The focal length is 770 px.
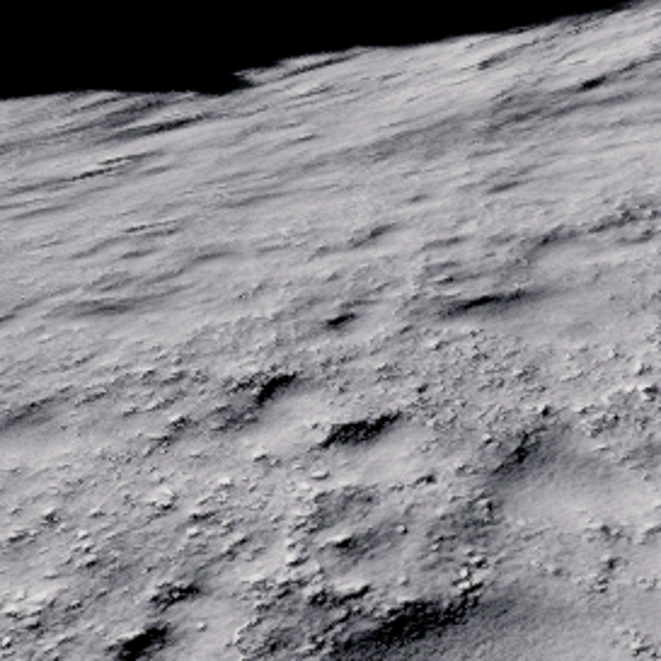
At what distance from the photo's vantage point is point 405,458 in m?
5.39

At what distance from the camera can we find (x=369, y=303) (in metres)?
7.90

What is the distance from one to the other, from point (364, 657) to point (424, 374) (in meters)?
2.94

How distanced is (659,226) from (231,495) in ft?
20.0

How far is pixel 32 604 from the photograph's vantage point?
14.3 feet

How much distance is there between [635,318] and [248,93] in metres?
17.0

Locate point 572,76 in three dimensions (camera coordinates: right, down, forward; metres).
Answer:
(4.82, -5.16, 16.55)

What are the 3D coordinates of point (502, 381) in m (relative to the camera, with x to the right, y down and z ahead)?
(1.30, 0.40, 6.22)

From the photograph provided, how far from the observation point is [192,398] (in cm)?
647

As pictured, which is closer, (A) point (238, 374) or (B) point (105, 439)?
(B) point (105, 439)

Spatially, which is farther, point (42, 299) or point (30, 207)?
point (30, 207)

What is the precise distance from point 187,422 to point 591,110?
36.0 feet

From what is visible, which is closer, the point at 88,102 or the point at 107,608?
the point at 107,608

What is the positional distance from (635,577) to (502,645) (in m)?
0.86

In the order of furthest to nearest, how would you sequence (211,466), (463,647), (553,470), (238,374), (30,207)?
(30,207) → (238,374) → (211,466) → (553,470) → (463,647)

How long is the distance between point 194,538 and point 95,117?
20.6m

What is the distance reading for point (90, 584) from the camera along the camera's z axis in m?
4.48

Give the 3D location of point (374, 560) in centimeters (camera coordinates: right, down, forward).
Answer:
(23, 133, 449)

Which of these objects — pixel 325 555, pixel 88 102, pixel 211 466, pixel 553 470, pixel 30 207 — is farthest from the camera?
pixel 88 102

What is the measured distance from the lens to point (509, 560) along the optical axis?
4.41 m

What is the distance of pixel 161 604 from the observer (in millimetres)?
4288

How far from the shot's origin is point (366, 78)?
20.6 metres

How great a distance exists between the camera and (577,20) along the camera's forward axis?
21.2 m
